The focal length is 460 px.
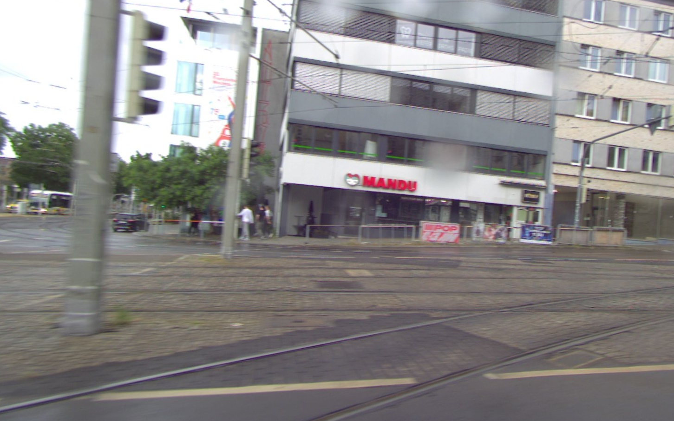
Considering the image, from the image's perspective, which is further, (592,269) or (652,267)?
(652,267)

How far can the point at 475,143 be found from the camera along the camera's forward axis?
25.5 metres

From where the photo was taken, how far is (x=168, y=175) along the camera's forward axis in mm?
29175

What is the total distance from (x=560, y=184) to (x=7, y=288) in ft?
91.9

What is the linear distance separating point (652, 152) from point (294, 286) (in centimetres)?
2844

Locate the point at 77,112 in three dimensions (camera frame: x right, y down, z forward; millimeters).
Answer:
(-2681, -979, 4879)

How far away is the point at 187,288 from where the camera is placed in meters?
7.80

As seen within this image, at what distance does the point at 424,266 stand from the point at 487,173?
51.8 feet

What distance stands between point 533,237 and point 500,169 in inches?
189

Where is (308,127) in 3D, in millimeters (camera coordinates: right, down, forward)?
(-1714, -4889, 28122)

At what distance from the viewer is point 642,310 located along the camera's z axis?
6.67 metres

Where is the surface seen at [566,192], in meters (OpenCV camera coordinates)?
(15.27, -1.14, 29.62)

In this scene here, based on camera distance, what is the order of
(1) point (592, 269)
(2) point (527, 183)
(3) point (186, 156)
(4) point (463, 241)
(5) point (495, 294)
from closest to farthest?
(5) point (495, 294), (1) point (592, 269), (4) point (463, 241), (2) point (527, 183), (3) point (186, 156)

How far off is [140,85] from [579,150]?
27178 millimetres

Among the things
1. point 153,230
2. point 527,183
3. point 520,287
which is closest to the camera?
point 520,287

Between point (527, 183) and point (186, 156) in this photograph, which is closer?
point (527, 183)

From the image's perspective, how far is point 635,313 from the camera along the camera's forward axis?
653cm

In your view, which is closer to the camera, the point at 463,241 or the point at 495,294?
the point at 495,294

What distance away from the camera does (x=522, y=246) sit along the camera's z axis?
74.1 feet

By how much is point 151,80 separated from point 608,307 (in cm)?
691

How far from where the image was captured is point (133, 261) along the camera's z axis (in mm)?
11213

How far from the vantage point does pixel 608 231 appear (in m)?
23.8

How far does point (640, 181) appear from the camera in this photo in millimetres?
27209
